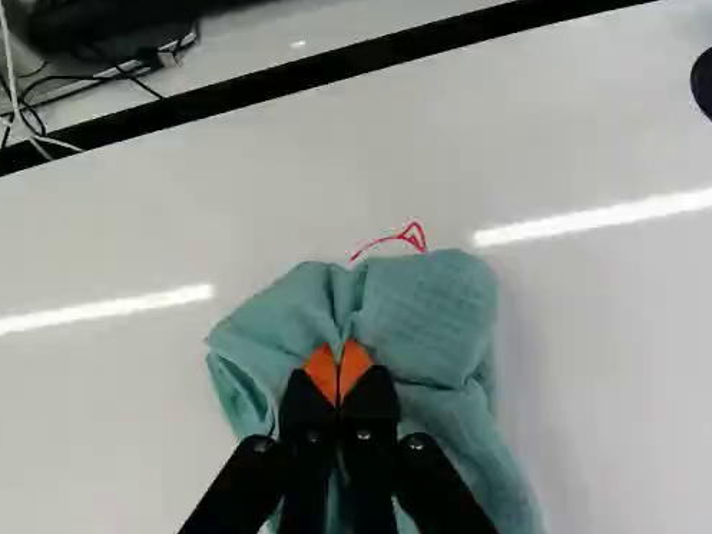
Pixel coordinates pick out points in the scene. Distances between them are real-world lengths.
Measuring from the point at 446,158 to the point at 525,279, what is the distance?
0.104 m

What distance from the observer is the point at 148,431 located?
0.218m

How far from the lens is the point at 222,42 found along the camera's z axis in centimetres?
31.6

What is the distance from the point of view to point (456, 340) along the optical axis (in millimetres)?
183

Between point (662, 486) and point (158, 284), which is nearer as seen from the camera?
point (662, 486)

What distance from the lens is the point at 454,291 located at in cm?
19.5

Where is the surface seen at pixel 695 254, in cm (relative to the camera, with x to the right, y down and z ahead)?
(21.2, -0.7, 22.5)

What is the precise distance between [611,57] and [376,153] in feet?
0.619

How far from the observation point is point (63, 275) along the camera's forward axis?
0.866 feet

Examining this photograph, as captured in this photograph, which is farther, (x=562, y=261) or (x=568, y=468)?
(x=562, y=261)

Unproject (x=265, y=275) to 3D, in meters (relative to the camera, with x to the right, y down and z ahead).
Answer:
(-0.066, 0.007, 0.247)

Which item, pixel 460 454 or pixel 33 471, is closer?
pixel 460 454

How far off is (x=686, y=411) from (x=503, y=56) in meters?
0.273

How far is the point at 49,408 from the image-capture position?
0.229 meters

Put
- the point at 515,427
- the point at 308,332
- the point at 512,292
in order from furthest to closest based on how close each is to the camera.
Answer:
the point at 512,292 → the point at 515,427 → the point at 308,332

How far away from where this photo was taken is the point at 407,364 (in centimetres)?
17.6

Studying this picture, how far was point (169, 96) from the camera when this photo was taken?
0.304m

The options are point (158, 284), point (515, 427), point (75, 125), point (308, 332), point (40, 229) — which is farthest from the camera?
point (75, 125)

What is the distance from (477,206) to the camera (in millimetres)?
249

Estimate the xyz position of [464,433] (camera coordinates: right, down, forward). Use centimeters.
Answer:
(5.3, 8.2, 16.4)

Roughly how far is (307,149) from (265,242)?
0.083 m

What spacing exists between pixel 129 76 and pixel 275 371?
30.5 cm

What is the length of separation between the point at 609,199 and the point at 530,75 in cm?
11.3
